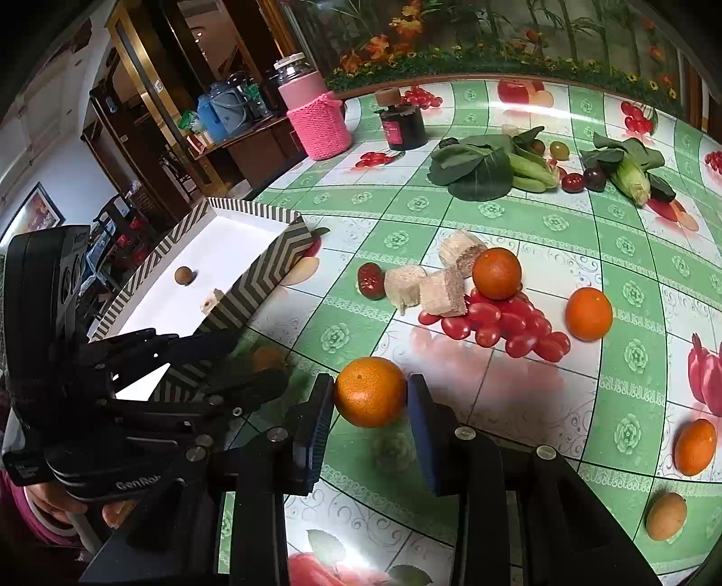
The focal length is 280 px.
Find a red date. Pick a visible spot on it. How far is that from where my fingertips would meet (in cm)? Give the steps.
Where the fingertips would meet: at (370, 386), depth ≈ 12.9 cm
Red date: at (371, 281), depth ≈ 18.4 cm
Ahead = object depth - fingertip depth = 18.4 - 12.9 = 5.5 cm
Right of the fingertips ≈ 0.1 cm
Down from the fingertips ≈ -5.6 cm
Total distance = √(ahead² + right² + down²) = √(5.5² + 0.1² + (-5.6)²) = 7.8 cm
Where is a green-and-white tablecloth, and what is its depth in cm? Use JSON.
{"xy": [496, 216], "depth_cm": 20.7}
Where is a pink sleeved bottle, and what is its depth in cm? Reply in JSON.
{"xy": [316, 121], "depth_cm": 33.8}
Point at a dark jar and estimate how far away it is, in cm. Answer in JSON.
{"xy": [403, 126], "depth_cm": 30.4}
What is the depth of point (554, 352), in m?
0.131
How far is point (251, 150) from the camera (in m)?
1.263
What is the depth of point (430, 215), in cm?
23.1
